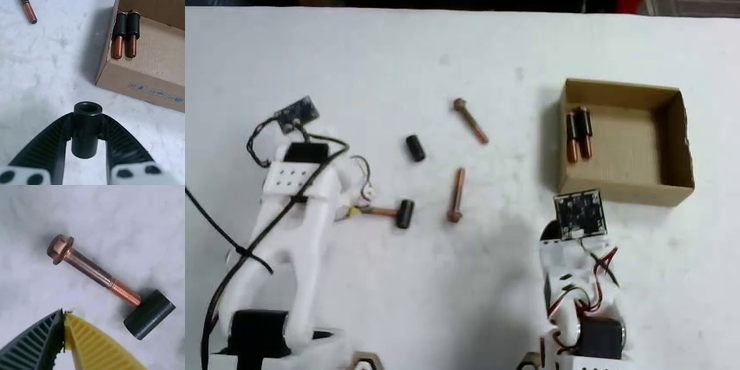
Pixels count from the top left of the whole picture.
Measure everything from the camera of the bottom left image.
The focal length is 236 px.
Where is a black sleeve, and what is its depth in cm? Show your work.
Pixel: (150, 313)
Opposite edges: (130, 331), (165, 298)
Apparent span = sqrt((165 - 130)**2 + (331 - 298)**2) = 48 px
Physical span ~ 3.4 cm
Depth = focal length * physical span / apparent span = 236 * 3.4 / 48 = 16.7 cm
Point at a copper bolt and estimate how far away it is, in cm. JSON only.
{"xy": [90, 269], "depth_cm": 15.6}
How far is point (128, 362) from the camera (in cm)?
8.9
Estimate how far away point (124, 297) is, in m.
0.164
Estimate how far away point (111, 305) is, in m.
0.180
